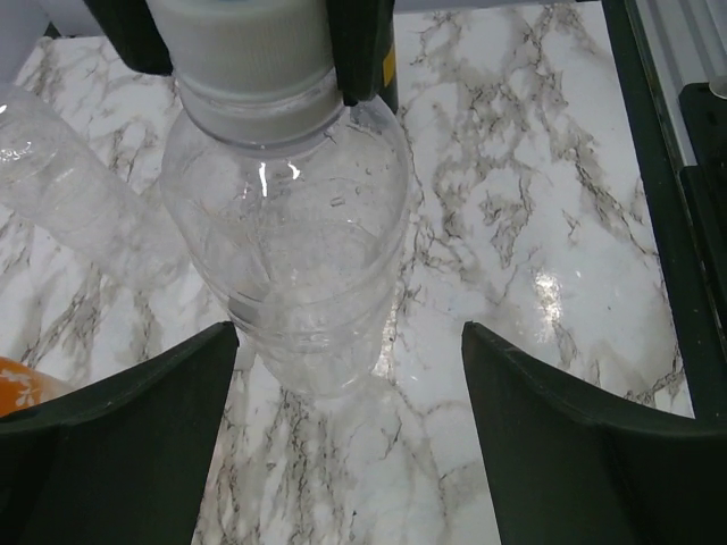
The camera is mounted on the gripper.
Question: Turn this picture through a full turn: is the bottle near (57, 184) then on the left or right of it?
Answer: Left.

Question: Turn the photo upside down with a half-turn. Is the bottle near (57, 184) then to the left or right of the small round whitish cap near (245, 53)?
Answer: Right.

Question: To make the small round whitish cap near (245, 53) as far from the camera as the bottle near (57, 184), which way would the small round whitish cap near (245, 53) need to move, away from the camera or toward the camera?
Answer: Away from the camera.

